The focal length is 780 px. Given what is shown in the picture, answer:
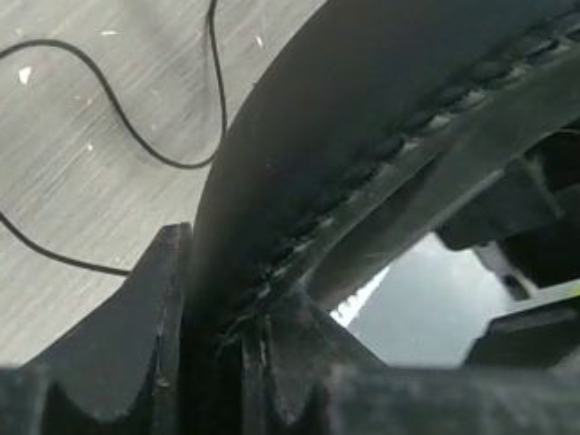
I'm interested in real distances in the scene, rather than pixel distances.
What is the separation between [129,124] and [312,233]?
446mm

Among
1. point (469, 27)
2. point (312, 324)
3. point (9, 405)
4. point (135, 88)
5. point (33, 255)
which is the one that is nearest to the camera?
point (9, 405)

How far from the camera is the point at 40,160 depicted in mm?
479

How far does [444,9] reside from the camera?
3.00 inches

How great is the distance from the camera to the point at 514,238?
0.287 meters

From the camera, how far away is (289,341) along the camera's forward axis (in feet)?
0.293

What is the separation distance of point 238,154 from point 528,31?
0.035m

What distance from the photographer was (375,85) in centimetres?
7.8

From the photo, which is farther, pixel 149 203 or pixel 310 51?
pixel 149 203

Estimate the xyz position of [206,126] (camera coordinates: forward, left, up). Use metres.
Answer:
(0.554, 0.061, 0.066)

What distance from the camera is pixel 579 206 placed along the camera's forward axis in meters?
0.264

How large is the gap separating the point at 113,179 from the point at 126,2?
0.394 ft

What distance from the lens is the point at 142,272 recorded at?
114 mm

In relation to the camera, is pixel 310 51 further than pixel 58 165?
No

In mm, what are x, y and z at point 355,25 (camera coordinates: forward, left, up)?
(83, -7, 21)

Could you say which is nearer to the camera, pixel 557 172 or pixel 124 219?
pixel 557 172

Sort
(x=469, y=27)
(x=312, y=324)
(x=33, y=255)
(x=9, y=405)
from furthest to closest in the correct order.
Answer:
(x=33, y=255), (x=312, y=324), (x=469, y=27), (x=9, y=405)

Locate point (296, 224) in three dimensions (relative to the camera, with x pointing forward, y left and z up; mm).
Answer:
(83, -1, -1)

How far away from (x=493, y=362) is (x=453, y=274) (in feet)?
1.527

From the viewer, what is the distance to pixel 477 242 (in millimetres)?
292

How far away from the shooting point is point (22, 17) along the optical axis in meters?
0.461

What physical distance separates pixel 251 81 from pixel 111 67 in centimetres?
11.6

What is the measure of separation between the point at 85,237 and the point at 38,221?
34 mm
